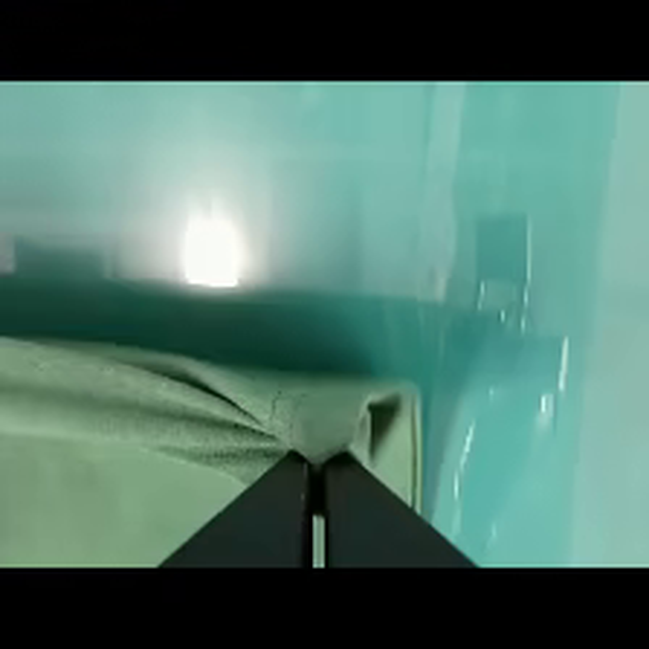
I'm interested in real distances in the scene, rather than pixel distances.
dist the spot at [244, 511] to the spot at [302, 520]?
The Euclidean distance from the spot at [244, 511] to the spot at [302, 520] measures 11 millimeters.
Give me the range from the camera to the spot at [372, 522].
The camera is separated from the spot at [372, 522] by 119 millimeters.
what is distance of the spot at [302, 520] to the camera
The distance from the camera to the spot at [302, 520] is 125 millimeters.
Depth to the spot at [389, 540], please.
From the viewpoint of this photo, the spot at [389, 540] is 112 millimeters away.
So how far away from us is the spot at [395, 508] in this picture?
The camera's distance to the spot at [395, 508] comes out to 126 millimeters.
